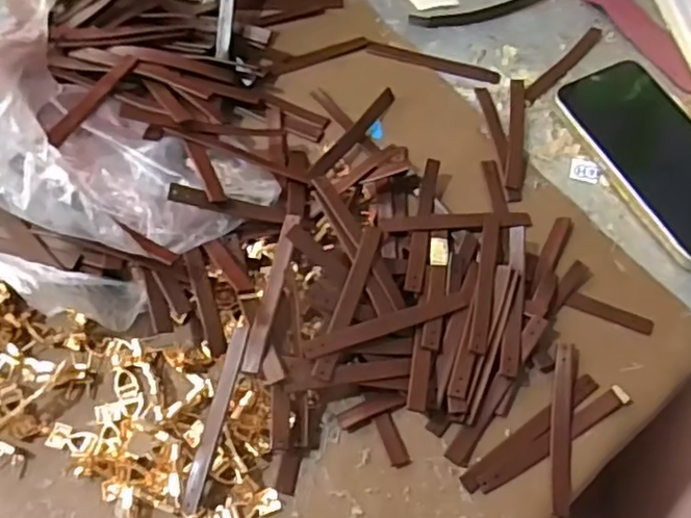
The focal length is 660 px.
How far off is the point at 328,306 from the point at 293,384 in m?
0.046

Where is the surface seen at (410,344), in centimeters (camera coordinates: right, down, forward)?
(3.6, 4.8, 35.4)

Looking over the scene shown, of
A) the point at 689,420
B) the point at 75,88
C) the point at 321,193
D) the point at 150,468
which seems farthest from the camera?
the point at 689,420

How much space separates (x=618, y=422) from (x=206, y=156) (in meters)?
0.279

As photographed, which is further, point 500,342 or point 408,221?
point 408,221

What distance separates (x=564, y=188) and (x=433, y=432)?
0.189 meters

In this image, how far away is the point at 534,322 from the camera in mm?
359

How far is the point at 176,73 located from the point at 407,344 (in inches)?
9.32

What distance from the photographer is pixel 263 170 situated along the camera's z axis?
1.359 feet

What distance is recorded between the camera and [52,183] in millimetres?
336

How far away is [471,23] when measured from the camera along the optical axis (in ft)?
1.648

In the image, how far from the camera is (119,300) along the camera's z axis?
36.1cm

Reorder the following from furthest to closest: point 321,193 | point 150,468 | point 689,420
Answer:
point 689,420 > point 321,193 > point 150,468

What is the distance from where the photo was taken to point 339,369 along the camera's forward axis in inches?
13.70

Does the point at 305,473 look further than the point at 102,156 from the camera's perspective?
No

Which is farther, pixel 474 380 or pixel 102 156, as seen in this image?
pixel 102 156

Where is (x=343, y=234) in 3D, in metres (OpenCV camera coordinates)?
(0.000, -0.013, 0.374)

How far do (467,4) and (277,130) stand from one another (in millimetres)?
186

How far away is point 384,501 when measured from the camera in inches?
12.76

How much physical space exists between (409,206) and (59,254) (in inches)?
7.90

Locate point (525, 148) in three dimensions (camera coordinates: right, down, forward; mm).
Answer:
(121, -73, 437)

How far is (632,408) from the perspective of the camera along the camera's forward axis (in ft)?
1.113

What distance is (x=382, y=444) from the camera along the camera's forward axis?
338 mm
